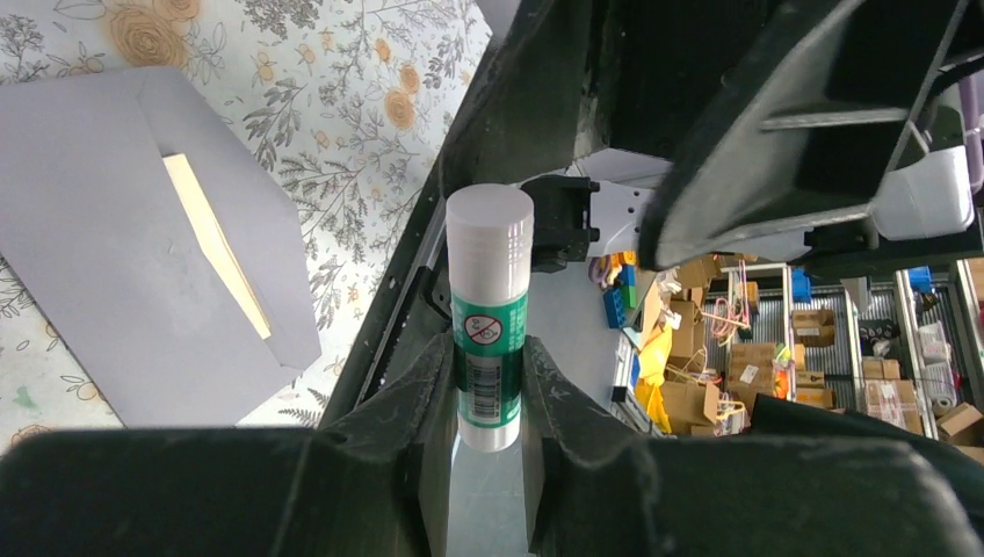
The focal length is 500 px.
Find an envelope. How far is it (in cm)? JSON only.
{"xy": [103, 279], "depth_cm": 27.5}
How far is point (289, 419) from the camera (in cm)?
36.5
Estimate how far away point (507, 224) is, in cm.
10.5
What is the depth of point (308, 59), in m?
0.402
